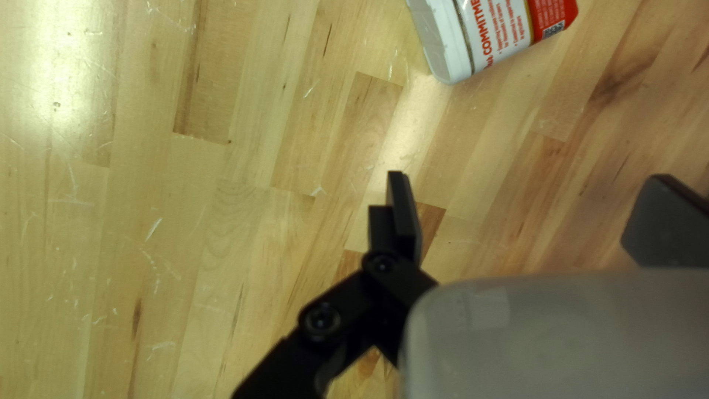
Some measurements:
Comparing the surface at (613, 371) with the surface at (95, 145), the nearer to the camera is the surface at (613, 371).
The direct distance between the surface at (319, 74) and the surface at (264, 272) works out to 16.0 centimeters.
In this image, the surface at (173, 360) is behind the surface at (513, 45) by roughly 11.0 centimeters.
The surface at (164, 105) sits 25.4 centimeters from the camera.
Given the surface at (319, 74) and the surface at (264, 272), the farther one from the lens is the surface at (264, 272).
